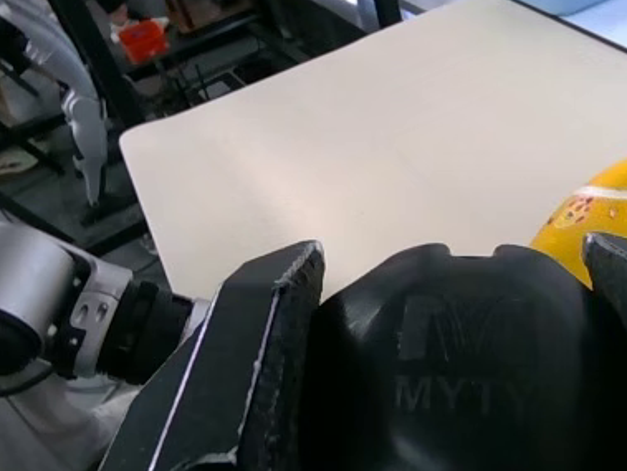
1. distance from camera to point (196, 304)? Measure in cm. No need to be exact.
40 cm
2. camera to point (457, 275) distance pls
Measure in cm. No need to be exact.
8 cm
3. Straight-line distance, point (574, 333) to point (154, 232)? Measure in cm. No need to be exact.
61 cm
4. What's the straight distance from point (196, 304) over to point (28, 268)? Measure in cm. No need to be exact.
9 cm
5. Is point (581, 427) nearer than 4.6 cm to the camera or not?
no
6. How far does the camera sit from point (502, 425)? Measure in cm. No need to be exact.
7 cm
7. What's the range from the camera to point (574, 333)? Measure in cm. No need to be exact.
7 cm
